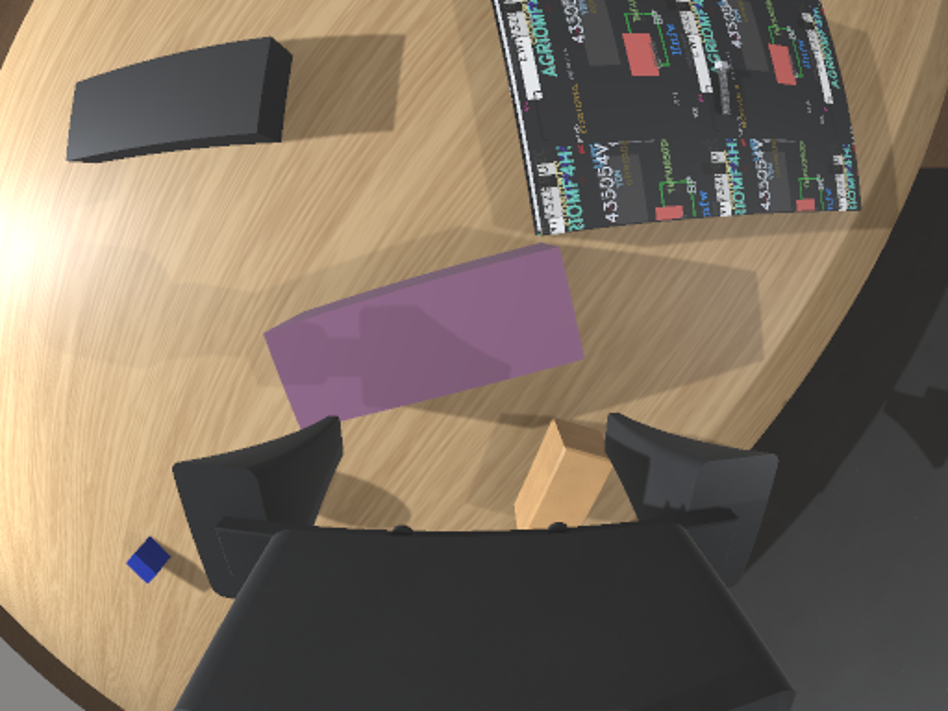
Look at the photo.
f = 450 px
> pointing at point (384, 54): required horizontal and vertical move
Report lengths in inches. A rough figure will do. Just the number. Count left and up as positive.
+2, +7
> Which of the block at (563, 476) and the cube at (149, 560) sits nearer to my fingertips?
block
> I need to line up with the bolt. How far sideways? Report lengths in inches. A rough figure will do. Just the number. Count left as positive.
-5
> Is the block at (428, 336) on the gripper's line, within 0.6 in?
nope
